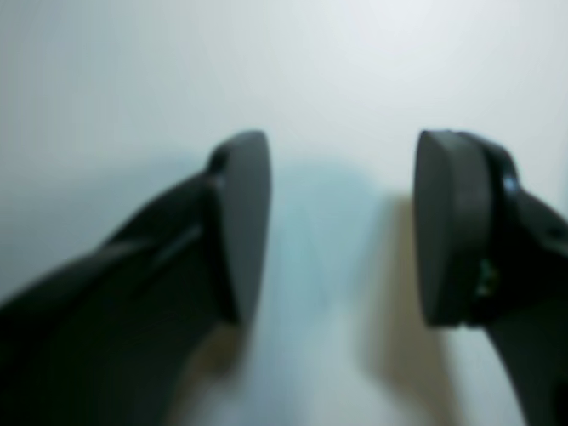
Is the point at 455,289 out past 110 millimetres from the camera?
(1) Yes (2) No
(2) No
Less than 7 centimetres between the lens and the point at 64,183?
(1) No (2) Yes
(1) No
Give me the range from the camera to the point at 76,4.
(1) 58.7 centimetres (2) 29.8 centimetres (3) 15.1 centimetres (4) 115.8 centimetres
(3) 15.1 centimetres
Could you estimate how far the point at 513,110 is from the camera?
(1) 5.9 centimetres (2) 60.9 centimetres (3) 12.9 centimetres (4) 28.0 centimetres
(3) 12.9 centimetres
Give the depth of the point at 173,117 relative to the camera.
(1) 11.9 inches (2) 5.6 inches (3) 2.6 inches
(2) 5.6 inches
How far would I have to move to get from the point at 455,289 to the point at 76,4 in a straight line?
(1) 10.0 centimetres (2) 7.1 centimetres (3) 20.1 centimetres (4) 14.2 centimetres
(4) 14.2 centimetres
